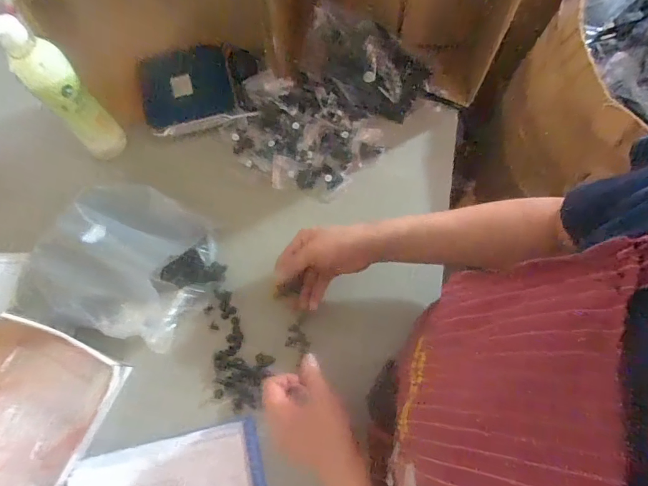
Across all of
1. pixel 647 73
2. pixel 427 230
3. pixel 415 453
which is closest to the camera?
pixel 415 453

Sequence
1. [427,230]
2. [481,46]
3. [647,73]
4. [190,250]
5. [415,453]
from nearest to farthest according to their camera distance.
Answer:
[415,453]
[427,230]
[190,250]
[647,73]
[481,46]

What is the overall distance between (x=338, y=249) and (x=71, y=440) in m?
0.407

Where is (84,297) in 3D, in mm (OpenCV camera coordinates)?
(-301, 70, 481)

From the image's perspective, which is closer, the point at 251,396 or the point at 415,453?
the point at 415,453

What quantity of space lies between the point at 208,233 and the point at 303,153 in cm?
18.9

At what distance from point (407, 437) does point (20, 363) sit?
491 mm

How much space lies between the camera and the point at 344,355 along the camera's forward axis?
1.683 ft

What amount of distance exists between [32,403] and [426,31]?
0.782 metres

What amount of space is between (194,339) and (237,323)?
0.061 m

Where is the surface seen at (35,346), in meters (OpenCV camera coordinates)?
(-0.371, 0.134, 0.486)

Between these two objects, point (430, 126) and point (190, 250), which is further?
point (430, 126)

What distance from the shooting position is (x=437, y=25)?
0.654 metres

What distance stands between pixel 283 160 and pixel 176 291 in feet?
0.819

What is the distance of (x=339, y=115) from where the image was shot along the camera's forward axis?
0.633 metres

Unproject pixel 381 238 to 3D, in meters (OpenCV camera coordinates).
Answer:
(0.069, -0.005, 0.470)

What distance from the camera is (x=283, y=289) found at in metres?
0.490

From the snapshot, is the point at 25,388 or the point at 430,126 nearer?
the point at 25,388

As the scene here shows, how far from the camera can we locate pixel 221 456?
0.458 meters

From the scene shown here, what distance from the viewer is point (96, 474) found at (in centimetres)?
44.1

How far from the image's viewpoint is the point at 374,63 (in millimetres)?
600

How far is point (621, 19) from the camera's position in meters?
0.614

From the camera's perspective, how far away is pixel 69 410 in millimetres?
473
